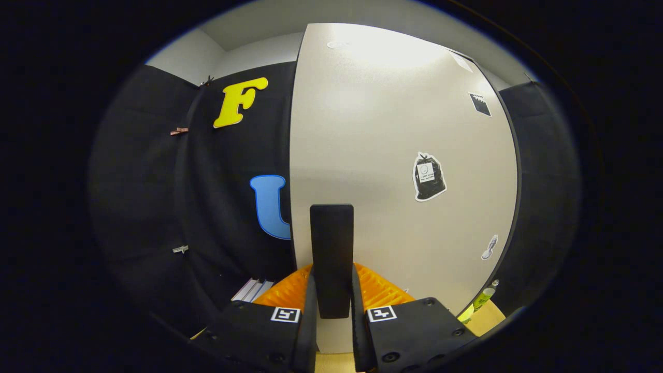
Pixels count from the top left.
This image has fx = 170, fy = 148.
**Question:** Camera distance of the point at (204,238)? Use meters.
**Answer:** about 0.630 m

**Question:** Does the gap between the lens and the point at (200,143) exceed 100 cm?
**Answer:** nope

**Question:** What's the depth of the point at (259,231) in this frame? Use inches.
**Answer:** about 25.7 in

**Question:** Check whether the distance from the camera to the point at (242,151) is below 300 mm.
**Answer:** nope

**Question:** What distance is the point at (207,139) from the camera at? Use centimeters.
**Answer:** about 61.6 cm

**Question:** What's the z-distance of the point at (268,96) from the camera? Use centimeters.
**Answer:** about 61.0 cm

